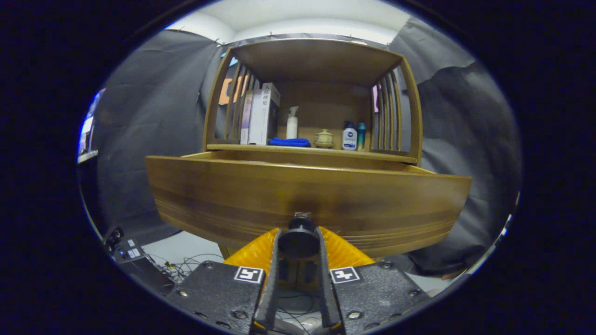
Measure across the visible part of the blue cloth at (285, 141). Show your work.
Actual size ~ 13.8 cm
Edge pixels: (270, 140), (309, 143)
Size in pixels = sqrt((309 - 270)**2 + (143 - 140)**2) = 39 px
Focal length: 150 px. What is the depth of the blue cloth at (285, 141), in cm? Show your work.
Distance from the camera = focal length * actual size / size in pixels = 150 * 13.8 / 39 = 53.1 cm
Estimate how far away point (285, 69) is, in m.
0.46
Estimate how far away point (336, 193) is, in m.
0.14
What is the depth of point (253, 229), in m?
0.15
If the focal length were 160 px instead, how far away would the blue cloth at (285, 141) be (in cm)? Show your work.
Distance from the camera = focal length * actual size / size in pixels = 160 * 13.8 / 39 = 56.6 cm
